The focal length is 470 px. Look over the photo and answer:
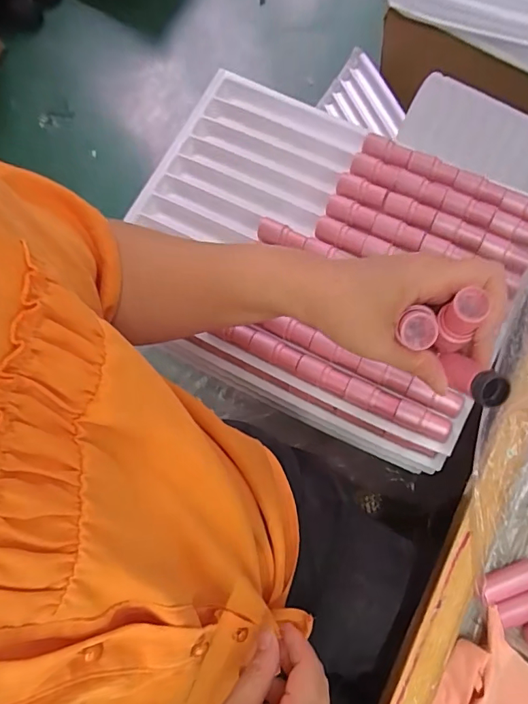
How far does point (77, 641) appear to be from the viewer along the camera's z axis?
0.636ft

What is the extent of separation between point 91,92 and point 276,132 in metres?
1.141

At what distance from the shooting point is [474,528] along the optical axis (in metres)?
0.327

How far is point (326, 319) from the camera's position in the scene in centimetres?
31.0

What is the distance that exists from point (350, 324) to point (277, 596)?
0.787 feet

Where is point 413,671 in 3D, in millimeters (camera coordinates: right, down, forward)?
(110, 236, 303)

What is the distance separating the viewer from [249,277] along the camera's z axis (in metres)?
0.322

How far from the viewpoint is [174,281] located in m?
0.343

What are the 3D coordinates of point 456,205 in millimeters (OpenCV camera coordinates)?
(218, -156, 531)

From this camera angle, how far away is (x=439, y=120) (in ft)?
2.893

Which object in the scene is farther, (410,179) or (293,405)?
(293,405)

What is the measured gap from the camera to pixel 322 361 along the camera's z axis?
50.8 cm

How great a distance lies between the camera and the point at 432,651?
0.304m

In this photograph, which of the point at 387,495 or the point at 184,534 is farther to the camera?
the point at 387,495

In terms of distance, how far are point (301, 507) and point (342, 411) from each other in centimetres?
11.2

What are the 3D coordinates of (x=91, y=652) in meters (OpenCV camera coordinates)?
(-0.075, 0.135, 0.200)

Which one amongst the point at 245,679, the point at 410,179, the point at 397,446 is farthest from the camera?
the point at 410,179

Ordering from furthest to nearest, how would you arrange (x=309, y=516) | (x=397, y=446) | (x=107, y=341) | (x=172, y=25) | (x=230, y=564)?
(x=172, y=25) → (x=397, y=446) → (x=309, y=516) → (x=230, y=564) → (x=107, y=341)

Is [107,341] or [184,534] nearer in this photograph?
[107,341]

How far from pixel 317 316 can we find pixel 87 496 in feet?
0.582

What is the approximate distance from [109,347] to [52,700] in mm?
152

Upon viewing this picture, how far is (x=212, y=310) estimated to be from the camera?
1.138ft

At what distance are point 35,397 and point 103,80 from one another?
5.208 feet
